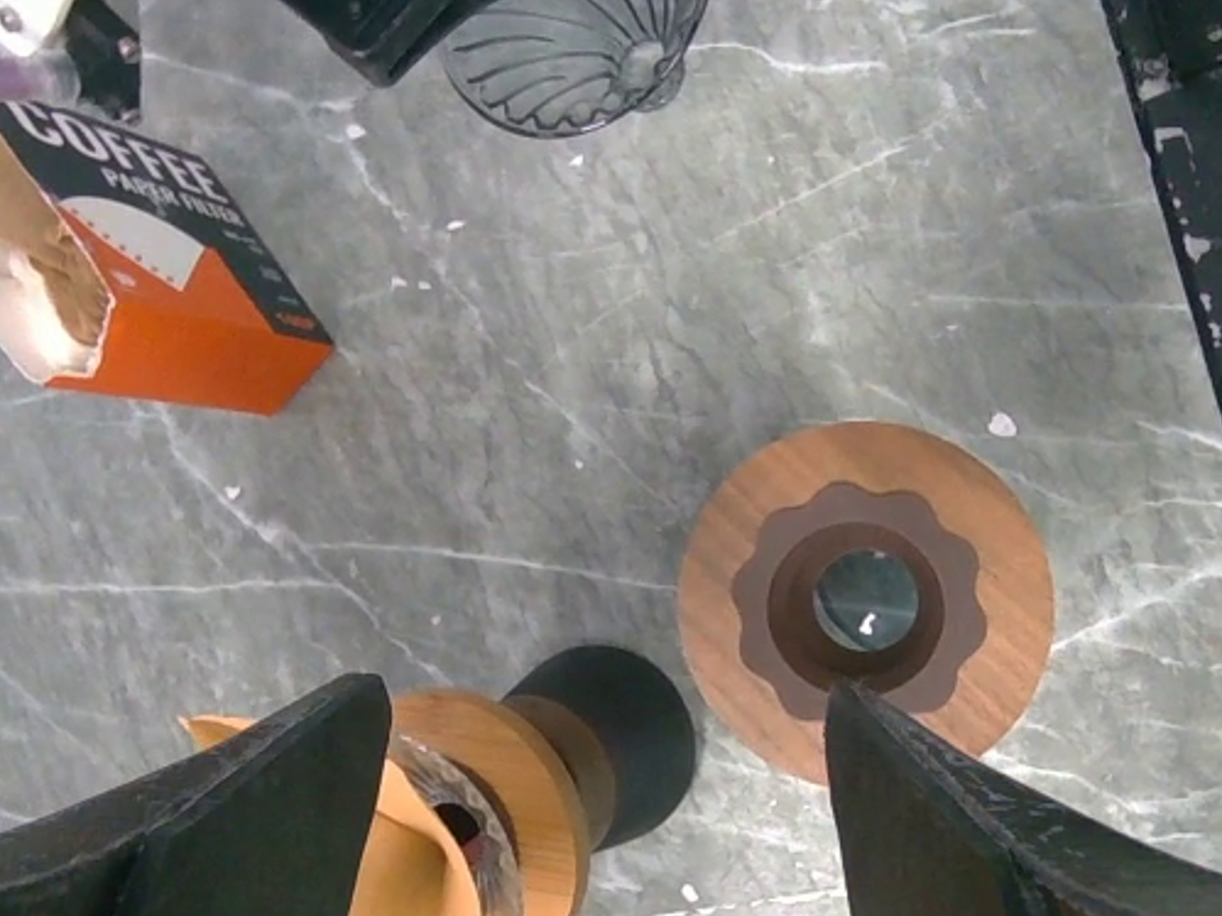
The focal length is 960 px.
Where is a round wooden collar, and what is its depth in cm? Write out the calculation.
Pixel: (831, 491)
Edge pixels: (682, 630), (1046, 562)
Apparent span = sqrt((1046 - 682)^2 + (630 - 562)^2) = 370 px
True span: about 9.7 cm
Depth = focal length * true span / apparent span = 960 * 9.7 / 370 = 25.2 cm
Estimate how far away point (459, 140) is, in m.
0.445
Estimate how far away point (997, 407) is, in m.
0.372
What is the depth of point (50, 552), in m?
0.567
